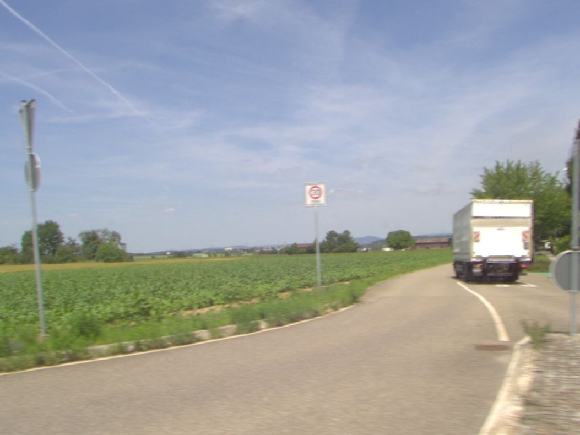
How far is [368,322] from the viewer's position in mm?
11105

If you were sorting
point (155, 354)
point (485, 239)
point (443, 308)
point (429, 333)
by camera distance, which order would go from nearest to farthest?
point (155, 354) → point (429, 333) → point (443, 308) → point (485, 239)

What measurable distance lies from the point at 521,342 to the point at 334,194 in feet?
27.6

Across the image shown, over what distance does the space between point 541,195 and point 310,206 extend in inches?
1051

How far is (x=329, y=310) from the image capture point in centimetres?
1291

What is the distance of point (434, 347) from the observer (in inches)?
318

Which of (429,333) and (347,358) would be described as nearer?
(347,358)

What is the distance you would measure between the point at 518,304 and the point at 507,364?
26.7 feet

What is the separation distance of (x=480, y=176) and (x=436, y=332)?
119 ft

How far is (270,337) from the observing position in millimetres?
9539

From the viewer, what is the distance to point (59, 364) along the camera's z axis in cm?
755

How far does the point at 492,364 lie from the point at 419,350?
1271mm

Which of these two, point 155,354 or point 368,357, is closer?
point 368,357

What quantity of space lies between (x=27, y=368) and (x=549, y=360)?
22.2 ft

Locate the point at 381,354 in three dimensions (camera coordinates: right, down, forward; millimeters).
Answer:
(1318, 1900, 7647)

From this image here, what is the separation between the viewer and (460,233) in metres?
28.2

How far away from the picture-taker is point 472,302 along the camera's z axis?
1542 centimetres

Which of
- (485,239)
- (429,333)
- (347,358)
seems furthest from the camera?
(485,239)

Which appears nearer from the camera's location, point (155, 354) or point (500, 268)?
point (155, 354)

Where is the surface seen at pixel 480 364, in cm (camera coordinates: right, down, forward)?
(248, 183, 690)

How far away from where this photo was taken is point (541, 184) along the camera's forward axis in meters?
37.6

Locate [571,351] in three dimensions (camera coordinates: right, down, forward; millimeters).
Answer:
(3498, 1605, 6605)

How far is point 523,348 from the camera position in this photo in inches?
294
